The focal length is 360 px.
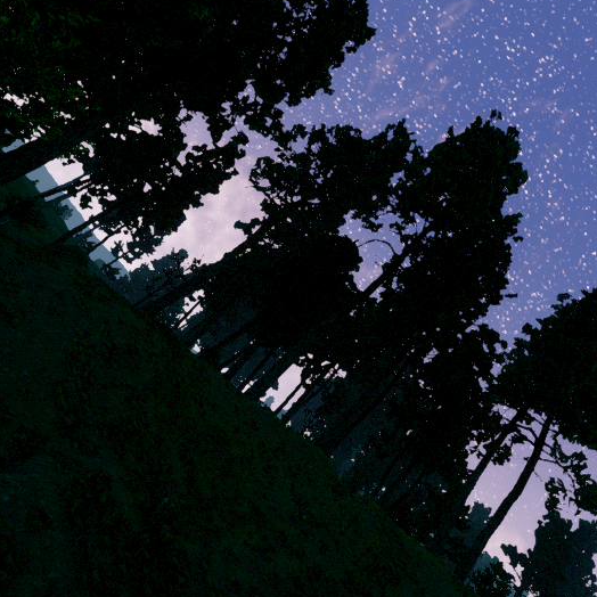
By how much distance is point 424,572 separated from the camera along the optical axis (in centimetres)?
2143

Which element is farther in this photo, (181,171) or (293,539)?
(181,171)

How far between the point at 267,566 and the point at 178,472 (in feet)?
15.4

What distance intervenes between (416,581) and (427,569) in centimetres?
170

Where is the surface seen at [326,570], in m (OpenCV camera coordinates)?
(1.27, 11.85, 16.81)

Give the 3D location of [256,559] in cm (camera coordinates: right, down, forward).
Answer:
(-147, 938, 1387)

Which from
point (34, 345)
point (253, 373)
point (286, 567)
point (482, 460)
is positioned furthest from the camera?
point (253, 373)

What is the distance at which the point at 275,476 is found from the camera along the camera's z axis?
2031 centimetres

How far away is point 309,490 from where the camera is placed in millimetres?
20913

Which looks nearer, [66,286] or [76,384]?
[76,384]

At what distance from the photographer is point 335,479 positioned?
24.1m

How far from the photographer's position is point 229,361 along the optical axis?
166ft

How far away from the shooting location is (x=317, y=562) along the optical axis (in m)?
16.7

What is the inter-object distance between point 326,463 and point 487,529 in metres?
42.7

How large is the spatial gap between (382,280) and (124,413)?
25.1 metres

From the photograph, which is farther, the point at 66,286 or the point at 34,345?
the point at 66,286

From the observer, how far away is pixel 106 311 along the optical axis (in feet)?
56.8

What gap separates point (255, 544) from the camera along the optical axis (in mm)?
14786

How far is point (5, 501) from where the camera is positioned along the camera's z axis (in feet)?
29.0

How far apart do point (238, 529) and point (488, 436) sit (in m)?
28.7

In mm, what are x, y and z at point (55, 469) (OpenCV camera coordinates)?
(-6641, 4656, 10516)

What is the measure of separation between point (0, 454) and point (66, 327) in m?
5.78

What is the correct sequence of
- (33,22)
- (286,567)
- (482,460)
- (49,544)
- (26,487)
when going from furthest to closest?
1. (482,460)
2. (33,22)
3. (286,567)
4. (26,487)
5. (49,544)
